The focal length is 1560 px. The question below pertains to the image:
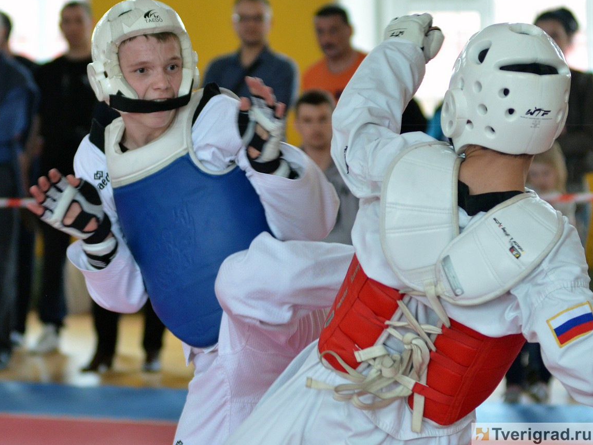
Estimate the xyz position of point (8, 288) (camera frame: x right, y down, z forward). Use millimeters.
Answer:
(-1803, 410, 9748)

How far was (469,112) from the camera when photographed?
356 centimetres

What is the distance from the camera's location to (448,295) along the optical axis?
3428mm

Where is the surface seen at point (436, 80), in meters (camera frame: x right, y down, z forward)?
(1.00, -1.01, 11.11)

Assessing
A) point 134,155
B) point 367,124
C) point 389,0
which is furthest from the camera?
point 389,0

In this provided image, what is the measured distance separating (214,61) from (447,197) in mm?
4403

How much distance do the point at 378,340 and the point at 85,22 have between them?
641 centimetres

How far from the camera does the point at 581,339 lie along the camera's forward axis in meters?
3.15

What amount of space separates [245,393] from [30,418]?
151 inches

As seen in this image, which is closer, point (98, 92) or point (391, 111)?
point (391, 111)

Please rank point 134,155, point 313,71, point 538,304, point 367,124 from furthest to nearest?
point 313,71, point 134,155, point 367,124, point 538,304

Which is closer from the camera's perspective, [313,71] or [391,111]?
[391,111]

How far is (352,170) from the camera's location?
3845 mm

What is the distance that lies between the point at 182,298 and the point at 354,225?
0.99 metres

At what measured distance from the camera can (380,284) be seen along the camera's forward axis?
147 inches

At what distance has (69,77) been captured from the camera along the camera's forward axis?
9187mm

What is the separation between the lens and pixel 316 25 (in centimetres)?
988

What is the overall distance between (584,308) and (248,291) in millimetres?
1333

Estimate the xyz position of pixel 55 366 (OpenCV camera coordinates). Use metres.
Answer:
(-1.57, 0.94, 10.14)

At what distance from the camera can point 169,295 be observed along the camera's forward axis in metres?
4.80

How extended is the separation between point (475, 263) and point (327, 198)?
1.55m

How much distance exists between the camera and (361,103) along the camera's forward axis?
3868 millimetres

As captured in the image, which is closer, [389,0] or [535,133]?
[535,133]
